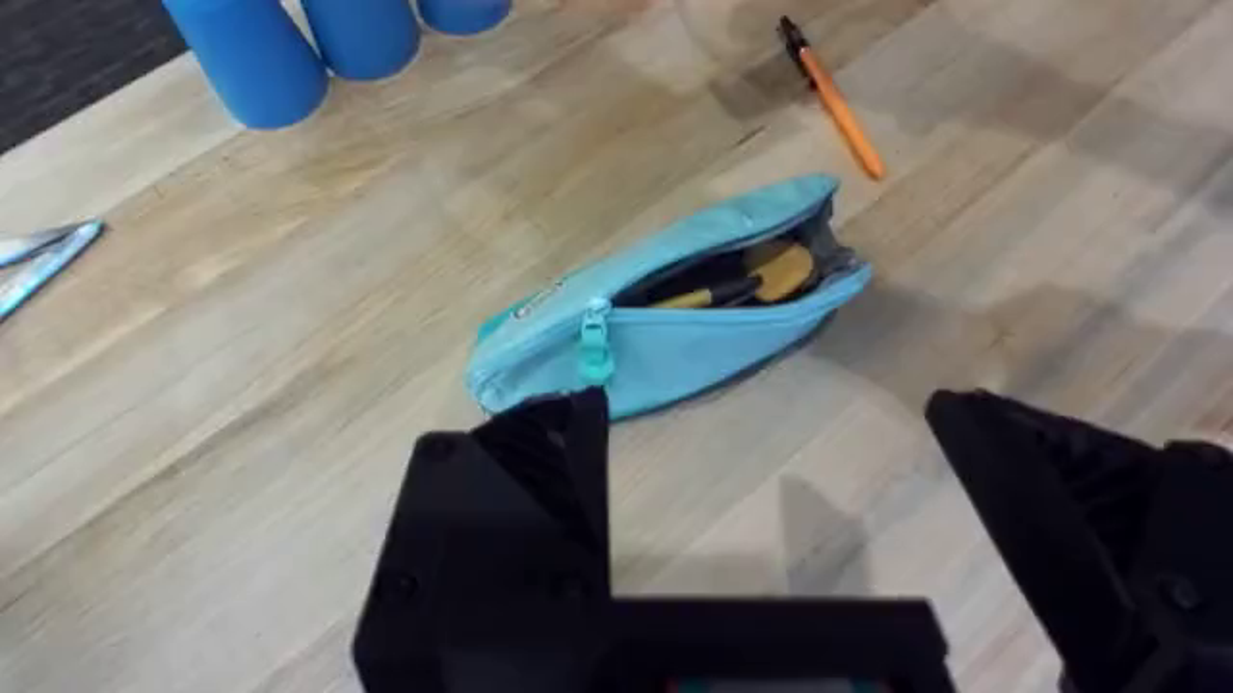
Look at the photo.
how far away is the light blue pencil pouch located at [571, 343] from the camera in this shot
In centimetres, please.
The distance from the camera to the light blue pencil pouch located at [571, 343] is 35.6 centimetres.
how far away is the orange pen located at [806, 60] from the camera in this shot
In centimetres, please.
The distance from the camera to the orange pen located at [806, 60] is 50.3 centimetres.
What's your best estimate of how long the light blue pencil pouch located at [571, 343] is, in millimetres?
From one end to the other, the light blue pencil pouch located at [571, 343] is roughly 229 millimetres.
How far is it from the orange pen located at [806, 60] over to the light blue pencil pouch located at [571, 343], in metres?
In the real scene, the orange pen located at [806, 60] and the light blue pencil pouch located at [571, 343] are separated by 0.299 metres, point to point.
